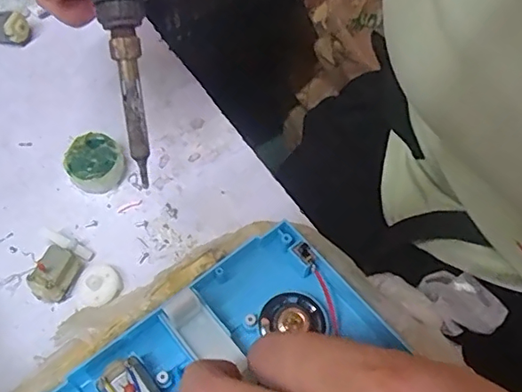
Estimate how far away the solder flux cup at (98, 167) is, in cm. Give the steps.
Edge pixels: (62, 163), (126, 163)
Physical size ~ 3.7 cm
Size in the image = 126 - 62 = 64 px
Focal length ~ 520 px
Distance = focal length * physical size / size in the image = 520 * 3.7 / 64 = 30.1 cm
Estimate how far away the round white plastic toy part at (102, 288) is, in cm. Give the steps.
Edge pixels: (77, 286), (123, 286)
Physical size ~ 2.4 cm
Size in the image = 123 - 77 = 46 px
Distance = focal length * physical size / size in the image = 520 * 2.4 / 46 = 27.1 cm
